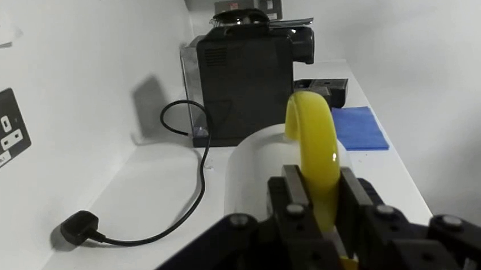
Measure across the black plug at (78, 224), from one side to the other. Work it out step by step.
Actual size: about 4.2 cm
Edge pixels: (72, 215), (88, 238)
Size in the image = sqrt((88 - 72)^2 + (238 - 215)^2) = 28 px
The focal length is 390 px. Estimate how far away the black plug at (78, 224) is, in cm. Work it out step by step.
Distance = focal length * actual size / size in the image = 390 * 4.2 / 28 = 58.5 cm
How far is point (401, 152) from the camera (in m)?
1.577
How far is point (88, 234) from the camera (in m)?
0.583
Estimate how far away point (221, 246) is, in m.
0.109
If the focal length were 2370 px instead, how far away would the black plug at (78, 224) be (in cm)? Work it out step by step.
Distance = focal length * actual size / size in the image = 2370 * 4.2 / 28 = 355.5 cm
